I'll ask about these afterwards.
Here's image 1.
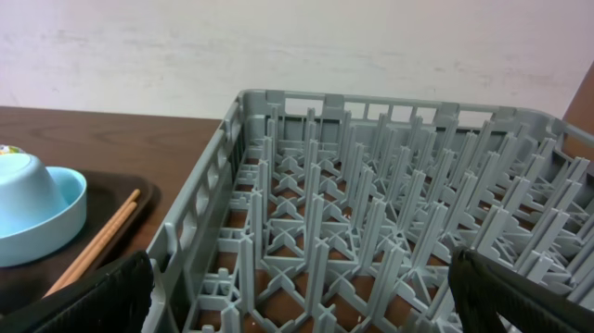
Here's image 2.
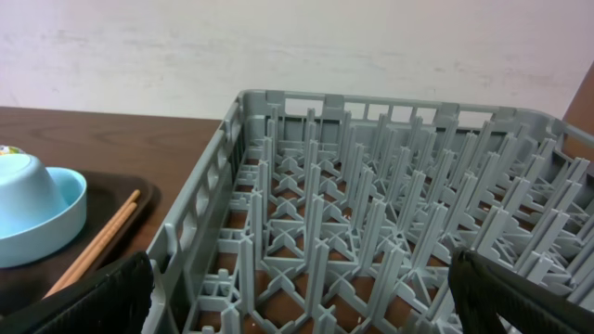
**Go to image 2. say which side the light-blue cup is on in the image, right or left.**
left

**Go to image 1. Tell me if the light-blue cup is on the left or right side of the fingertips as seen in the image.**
left

